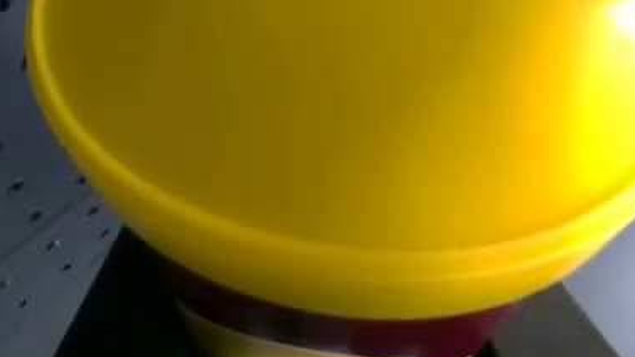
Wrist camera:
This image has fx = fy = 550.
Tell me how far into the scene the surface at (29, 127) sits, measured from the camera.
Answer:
approx. 22 cm
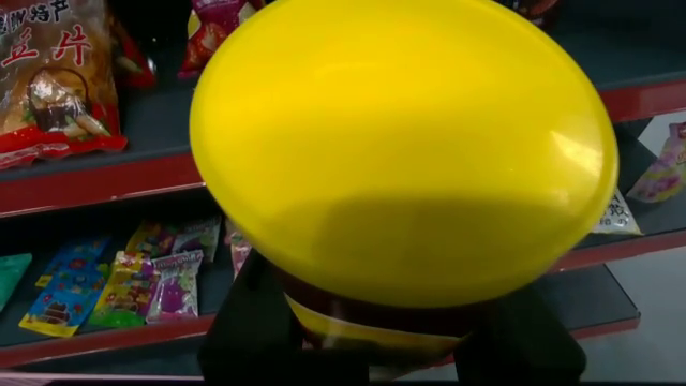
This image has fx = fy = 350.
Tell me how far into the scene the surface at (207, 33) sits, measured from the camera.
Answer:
approx. 47 cm
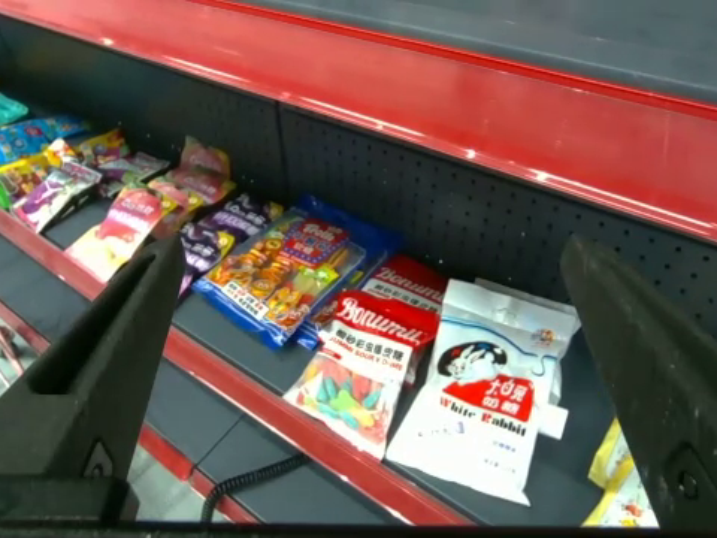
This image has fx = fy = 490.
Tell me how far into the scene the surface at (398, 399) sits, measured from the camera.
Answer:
approx. 53 cm
